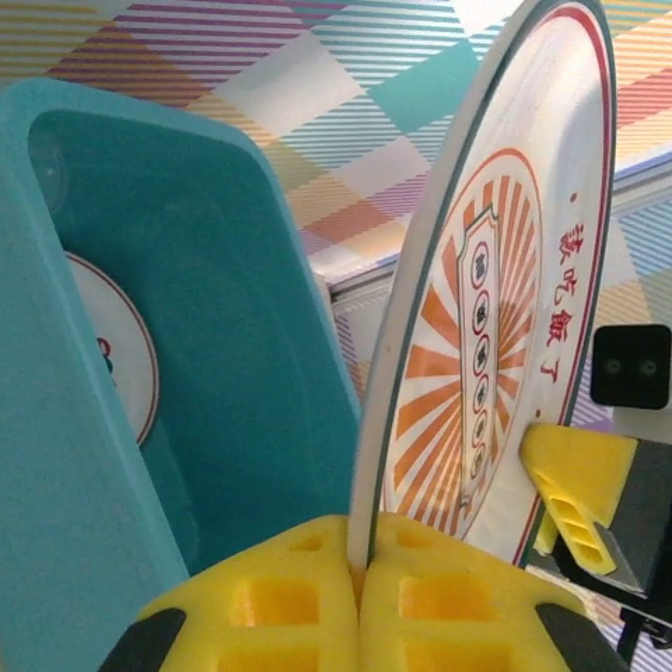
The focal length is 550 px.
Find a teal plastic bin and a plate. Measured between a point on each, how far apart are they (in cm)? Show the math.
Teal plastic bin: at (74, 524), depth ≈ 25.1 cm
Plate: at (122, 335), depth ≈ 43.7 cm
Offset across the image ≈ 10.4 cm
Depth offset = 43.7 - 25.1 = 18.6 cm
Total distance = sqrt(offset across the image^2 + depth offset^2) = sqrt(10.4^2 + 18.6^2) = 21.3 cm
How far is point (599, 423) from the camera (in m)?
0.75
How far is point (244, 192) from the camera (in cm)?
40.8
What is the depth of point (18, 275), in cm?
23.0
